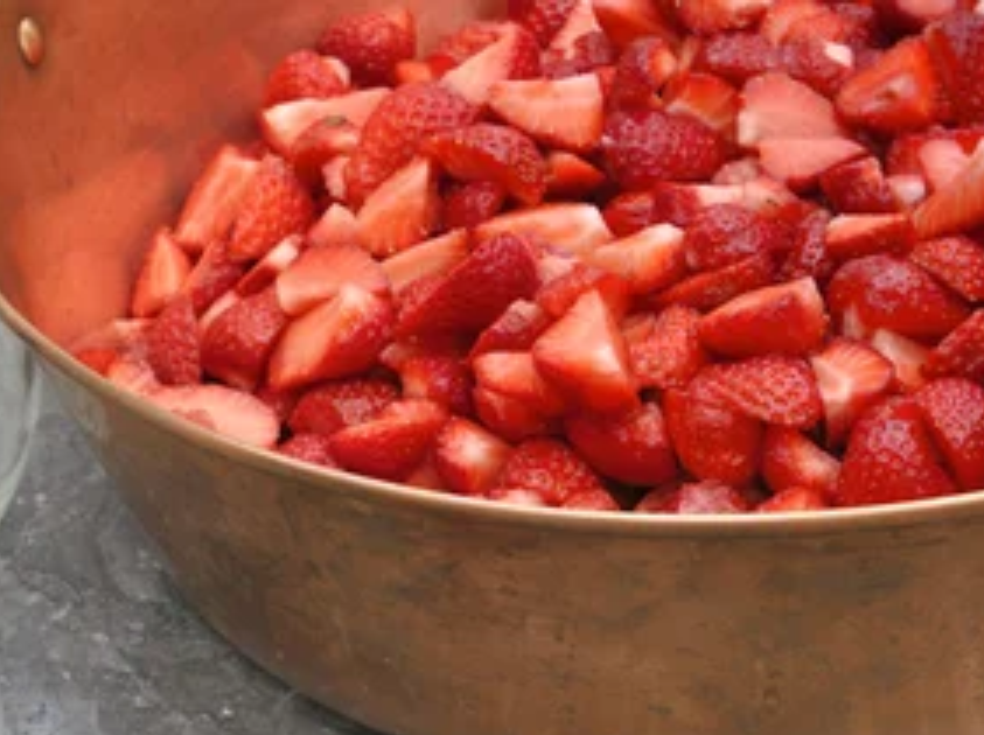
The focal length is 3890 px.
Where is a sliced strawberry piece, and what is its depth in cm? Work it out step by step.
Position in the image: (894, 299)
Edge pixels: (828, 288), (968, 313)
Size in pixels = √((968 − 828)² + (313 − 288)²) = 142 px
True size ≈ 3.2 cm
Depth = focal length × true size / size in pixels = 3890 × 3.2 / 142 = 87.7 cm
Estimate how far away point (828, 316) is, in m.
0.897
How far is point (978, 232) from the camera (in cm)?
91.1
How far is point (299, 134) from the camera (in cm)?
99.9
